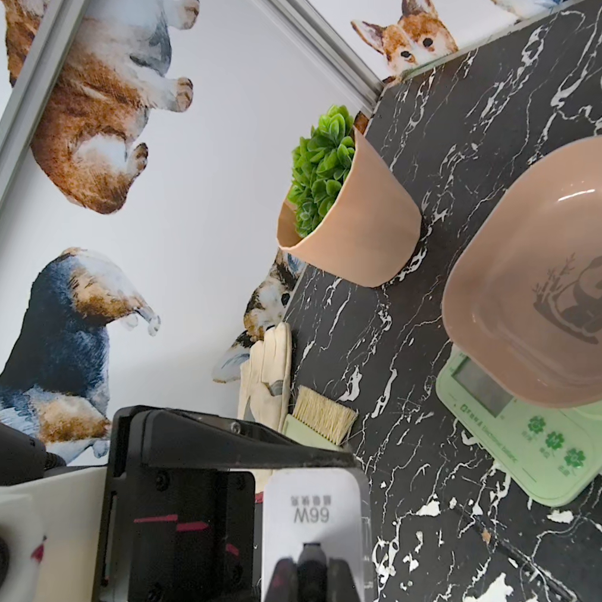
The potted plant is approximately fourteen centimetres in width.
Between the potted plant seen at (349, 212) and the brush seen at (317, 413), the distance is twenty-two centimetres.
